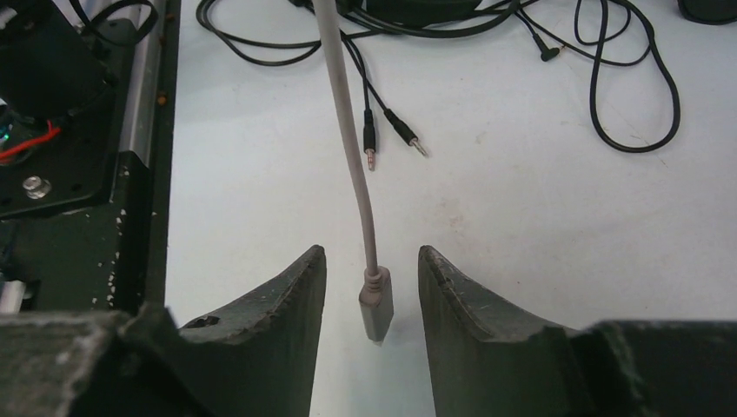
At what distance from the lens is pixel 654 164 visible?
235 mm

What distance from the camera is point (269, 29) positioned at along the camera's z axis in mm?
327

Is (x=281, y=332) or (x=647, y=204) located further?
(x=647, y=204)

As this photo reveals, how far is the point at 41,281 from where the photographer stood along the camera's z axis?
203 millimetres

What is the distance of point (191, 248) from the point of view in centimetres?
21.4

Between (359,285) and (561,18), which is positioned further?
(561,18)

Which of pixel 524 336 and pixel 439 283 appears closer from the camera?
pixel 524 336

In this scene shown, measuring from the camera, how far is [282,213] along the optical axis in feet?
0.737

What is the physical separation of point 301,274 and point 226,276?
0.113m

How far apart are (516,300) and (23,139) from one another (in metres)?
0.330

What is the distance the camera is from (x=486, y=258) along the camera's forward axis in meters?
0.205

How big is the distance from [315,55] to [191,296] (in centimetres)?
20.9

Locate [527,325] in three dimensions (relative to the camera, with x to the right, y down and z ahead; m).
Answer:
(0.030, 0.022, 0.071)

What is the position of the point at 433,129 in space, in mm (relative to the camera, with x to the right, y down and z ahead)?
(42, -54, 257)

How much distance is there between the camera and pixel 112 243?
21.4 cm

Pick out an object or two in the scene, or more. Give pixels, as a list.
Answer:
- pale cable (348, 130)

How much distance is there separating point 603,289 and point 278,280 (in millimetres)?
173

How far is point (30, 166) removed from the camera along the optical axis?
0.241 m
